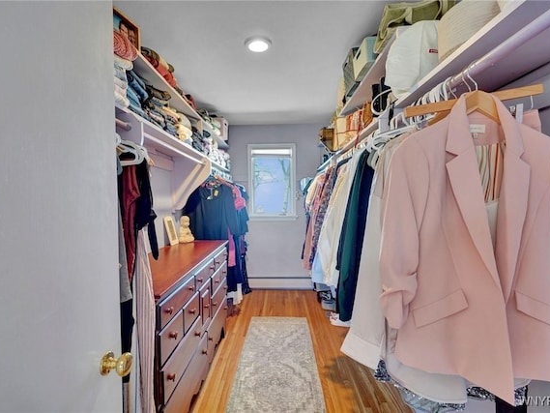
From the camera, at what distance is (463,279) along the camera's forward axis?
2.47 ft

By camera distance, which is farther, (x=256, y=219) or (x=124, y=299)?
(x=256, y=219)

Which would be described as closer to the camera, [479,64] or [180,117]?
[479,64]

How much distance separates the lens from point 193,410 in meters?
1.63

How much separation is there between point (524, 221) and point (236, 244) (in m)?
2.52

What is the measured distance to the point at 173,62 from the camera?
2.04 metres

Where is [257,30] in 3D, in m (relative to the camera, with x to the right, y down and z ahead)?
(-0.12, -1.13, 1.70)

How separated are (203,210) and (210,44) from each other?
1526 mm

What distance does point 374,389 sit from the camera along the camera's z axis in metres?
1.85

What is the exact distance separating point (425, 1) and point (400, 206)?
4.14 ft

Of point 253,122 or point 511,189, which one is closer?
point 511,189

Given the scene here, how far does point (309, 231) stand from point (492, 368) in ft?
4.85

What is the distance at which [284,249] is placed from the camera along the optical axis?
13.1ft

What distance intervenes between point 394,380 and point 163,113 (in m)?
1.84

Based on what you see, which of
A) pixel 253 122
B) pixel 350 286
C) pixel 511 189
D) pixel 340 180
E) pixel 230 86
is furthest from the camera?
pixel 253 122

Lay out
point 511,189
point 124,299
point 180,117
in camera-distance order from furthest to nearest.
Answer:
point 180,117 → point 124,299 → point 511,189

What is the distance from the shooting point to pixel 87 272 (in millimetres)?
543

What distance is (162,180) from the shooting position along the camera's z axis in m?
2.35

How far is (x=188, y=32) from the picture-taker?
1.69 m

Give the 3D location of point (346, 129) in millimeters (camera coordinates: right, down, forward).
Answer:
(599, -655, 2265)

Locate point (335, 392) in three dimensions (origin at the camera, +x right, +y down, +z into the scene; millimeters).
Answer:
(407, 1254, 1808)

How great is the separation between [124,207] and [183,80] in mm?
1765

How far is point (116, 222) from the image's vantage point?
0.68m
